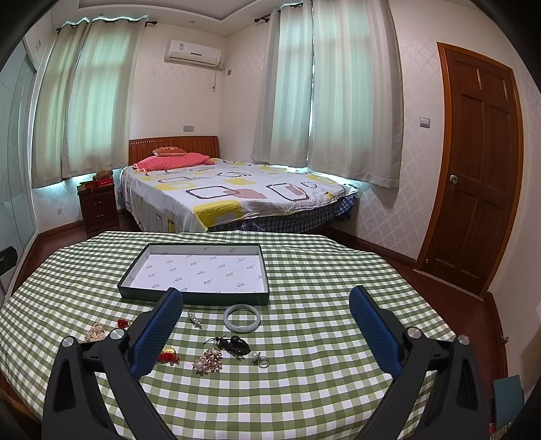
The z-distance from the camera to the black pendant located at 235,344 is 0.30 metres.
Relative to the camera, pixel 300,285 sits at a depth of 0.47 metres.
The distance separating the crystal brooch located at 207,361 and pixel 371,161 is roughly 1.71 metres.
